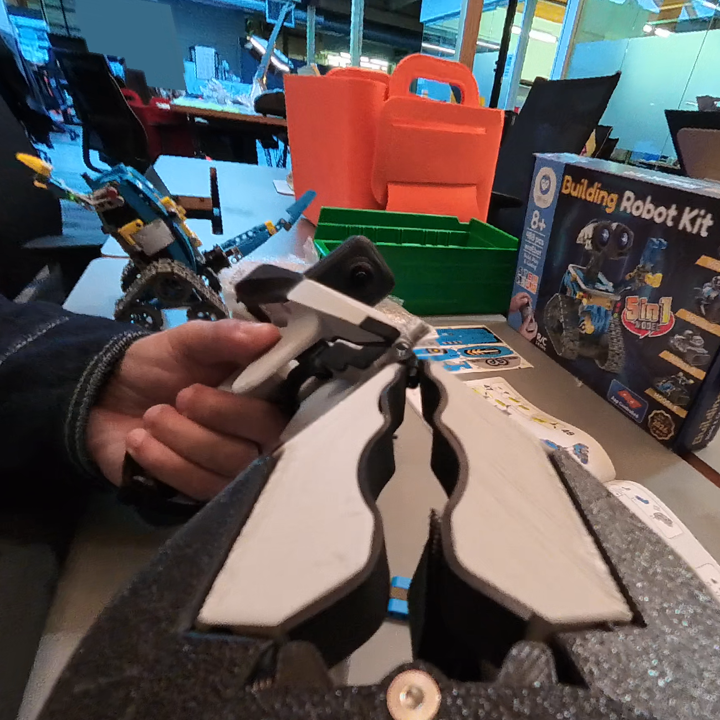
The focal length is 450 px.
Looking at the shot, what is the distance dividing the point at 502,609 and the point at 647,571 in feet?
0.080

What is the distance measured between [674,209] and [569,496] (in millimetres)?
414

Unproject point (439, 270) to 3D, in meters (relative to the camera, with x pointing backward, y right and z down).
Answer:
(-0.625, 0.116, -0.121)

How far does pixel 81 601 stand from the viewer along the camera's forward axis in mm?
249

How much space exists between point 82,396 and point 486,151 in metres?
0.776

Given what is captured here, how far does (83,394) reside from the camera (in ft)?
0.846

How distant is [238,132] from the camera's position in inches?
120.32

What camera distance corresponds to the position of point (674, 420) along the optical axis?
392mm

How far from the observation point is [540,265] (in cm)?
56.7

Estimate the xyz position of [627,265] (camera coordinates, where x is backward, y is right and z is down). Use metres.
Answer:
(-0.431, 0.273, -0.095)

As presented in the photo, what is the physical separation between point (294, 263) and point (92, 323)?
0.453 meters

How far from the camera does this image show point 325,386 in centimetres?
22.3

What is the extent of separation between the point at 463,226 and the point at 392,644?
28.96 inches

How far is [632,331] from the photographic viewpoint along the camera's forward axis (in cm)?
43.2

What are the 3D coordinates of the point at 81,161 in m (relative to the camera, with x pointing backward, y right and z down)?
(-3.890, -2.029, -1.454)

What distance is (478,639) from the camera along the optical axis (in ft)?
0.216

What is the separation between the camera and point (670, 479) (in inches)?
14.18
